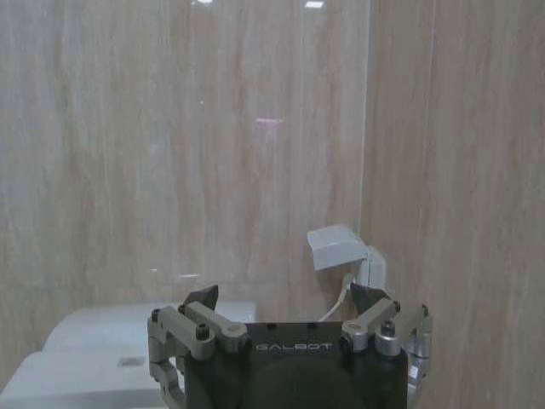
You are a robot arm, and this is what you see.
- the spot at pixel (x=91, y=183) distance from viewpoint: 26.1 inches
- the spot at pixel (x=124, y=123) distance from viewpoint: 25.6 inches
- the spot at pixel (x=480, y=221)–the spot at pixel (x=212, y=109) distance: 21.5 inches
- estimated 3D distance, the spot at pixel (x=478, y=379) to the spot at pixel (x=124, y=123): 29.7 inches
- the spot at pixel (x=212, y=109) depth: 25.9 inches
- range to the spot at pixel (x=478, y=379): 14.2 inches
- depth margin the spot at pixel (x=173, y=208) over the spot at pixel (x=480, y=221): 12.7 inches
